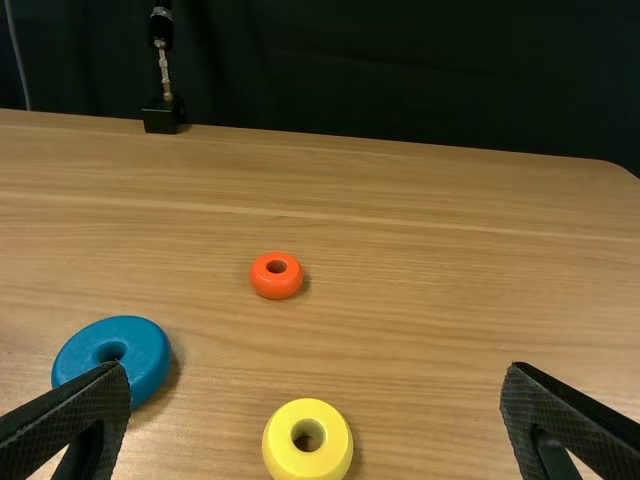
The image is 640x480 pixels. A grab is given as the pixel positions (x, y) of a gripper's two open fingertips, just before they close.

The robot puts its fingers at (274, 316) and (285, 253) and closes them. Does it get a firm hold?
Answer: Yes

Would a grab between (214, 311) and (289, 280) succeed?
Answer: No

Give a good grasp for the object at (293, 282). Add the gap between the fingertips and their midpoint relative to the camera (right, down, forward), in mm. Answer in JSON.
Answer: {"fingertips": [[237, 281], [314, 283]], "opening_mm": 64, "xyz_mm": [-31, 34, 324]}

